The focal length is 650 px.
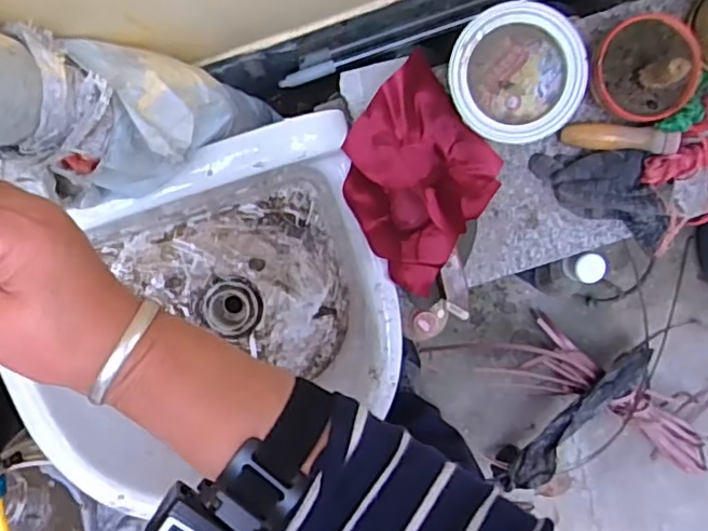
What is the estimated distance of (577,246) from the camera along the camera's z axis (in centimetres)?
81.4

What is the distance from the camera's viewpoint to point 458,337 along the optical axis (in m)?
1.20

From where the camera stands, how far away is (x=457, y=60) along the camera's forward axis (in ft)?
2.28

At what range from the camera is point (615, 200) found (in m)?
0.76

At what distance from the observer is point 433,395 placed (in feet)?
4.08

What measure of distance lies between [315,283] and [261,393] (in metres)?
0.67

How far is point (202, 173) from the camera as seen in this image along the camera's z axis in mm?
617

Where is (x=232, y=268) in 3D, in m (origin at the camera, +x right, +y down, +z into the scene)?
(-0.181, 0.004, 0.966)

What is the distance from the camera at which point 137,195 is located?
596 mm

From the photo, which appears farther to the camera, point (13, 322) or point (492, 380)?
point (492, 380)

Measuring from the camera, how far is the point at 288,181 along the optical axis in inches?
36.51

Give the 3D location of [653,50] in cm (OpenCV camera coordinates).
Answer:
(32.9, -23.7, 73.1)

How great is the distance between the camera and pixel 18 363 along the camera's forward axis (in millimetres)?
275

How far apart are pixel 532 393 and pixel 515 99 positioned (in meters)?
0.67

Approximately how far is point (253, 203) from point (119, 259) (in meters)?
0.21

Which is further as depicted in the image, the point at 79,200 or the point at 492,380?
the point at 492,380

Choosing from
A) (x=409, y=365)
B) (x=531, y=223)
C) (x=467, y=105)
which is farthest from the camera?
(x=409, y=365)

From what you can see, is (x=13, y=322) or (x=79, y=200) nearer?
(x=13, y=322)

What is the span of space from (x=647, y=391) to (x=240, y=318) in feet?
2.50

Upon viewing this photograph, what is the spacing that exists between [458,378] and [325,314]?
0.36 m

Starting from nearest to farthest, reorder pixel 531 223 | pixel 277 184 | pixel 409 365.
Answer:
pixel 531 223, pixel 277 184, pixel 409 365

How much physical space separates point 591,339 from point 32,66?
108.0 cm

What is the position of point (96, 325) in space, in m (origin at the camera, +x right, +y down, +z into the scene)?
(-0.113, 0.026, 0.282)
